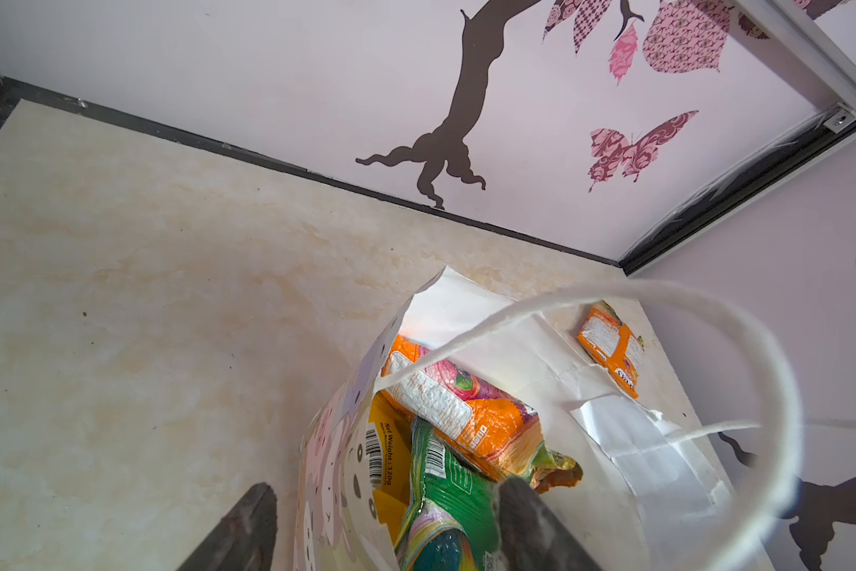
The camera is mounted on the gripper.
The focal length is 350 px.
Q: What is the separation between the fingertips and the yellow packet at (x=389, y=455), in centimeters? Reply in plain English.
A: Looks like 15.1 centimetres.
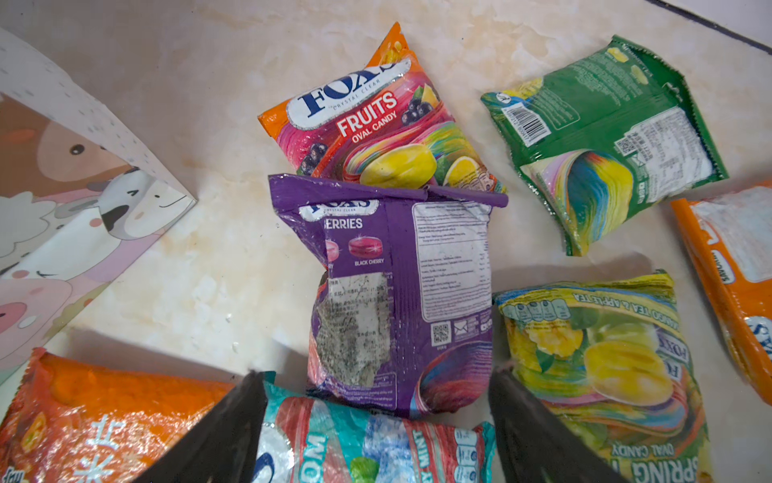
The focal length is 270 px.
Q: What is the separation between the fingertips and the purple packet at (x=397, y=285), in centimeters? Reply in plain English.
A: Looks like 5.7 centimetres.
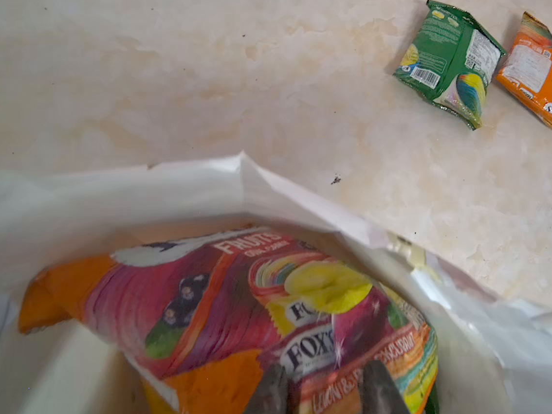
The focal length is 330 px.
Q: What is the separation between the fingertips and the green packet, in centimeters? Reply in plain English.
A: Looks like 43.9 centimetres.
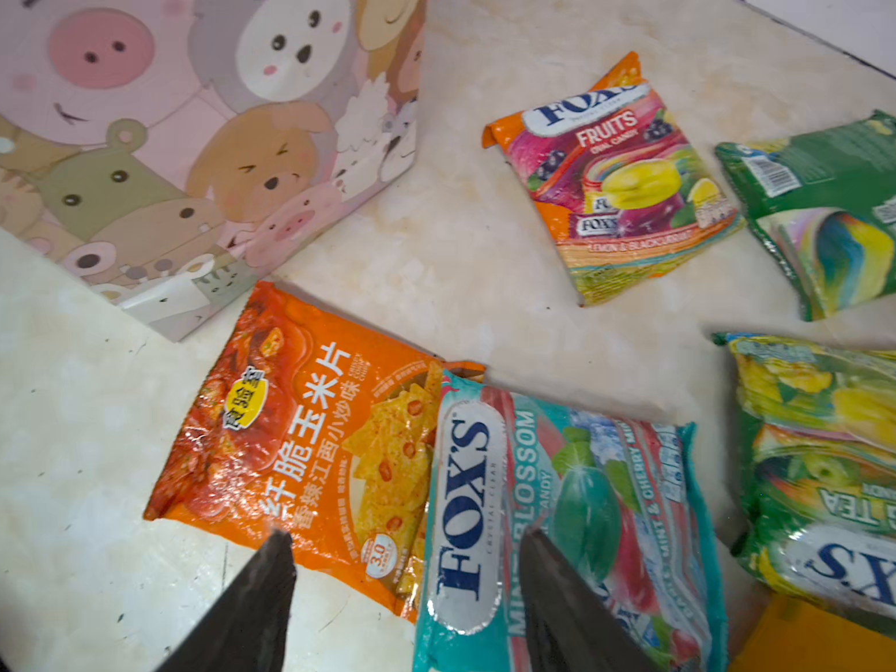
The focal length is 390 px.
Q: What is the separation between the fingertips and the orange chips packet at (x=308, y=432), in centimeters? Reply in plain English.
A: Looks like 12.8 centimetres.
